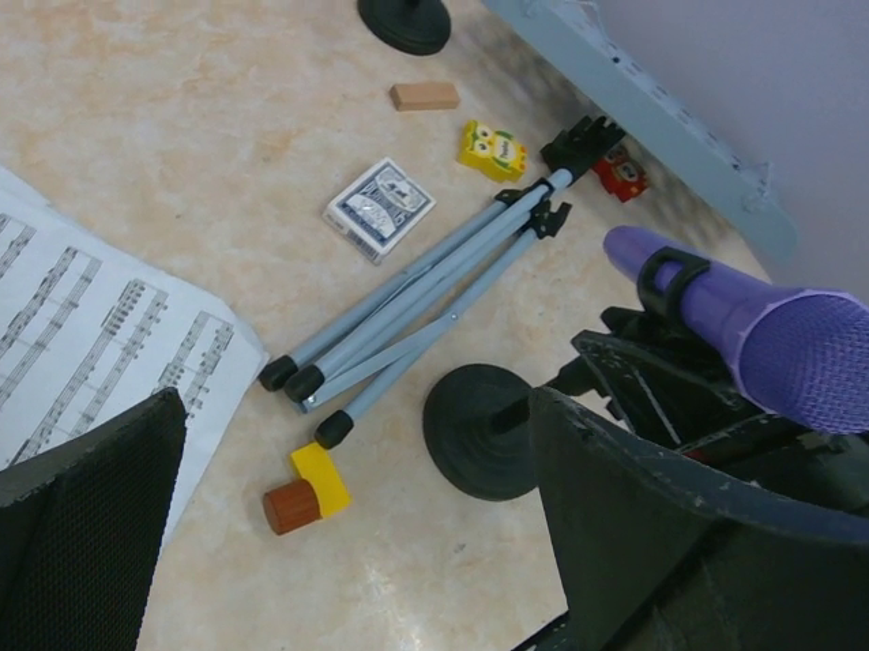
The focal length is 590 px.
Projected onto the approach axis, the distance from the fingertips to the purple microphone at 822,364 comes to 4 cm.
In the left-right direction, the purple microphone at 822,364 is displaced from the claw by 16 cm to the right.
